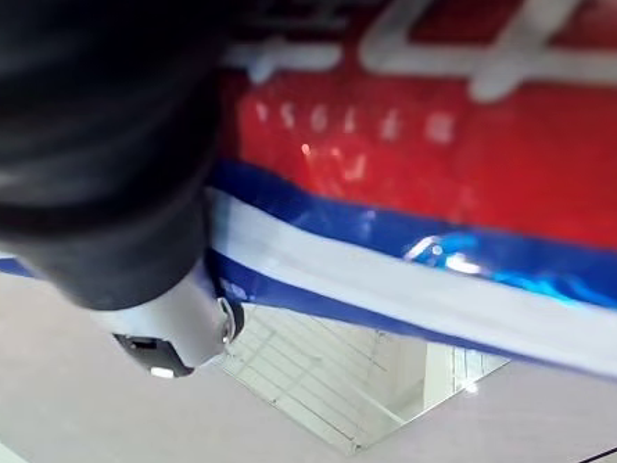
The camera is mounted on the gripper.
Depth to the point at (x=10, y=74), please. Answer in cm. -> It's about 4.3 centimetres away.
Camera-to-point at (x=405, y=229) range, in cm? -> Roughly 6.4 centimetres.
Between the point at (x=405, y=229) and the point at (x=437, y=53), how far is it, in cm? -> I'd say 2.3 centimetres.
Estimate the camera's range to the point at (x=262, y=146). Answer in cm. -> 6.4 centimetres or so.
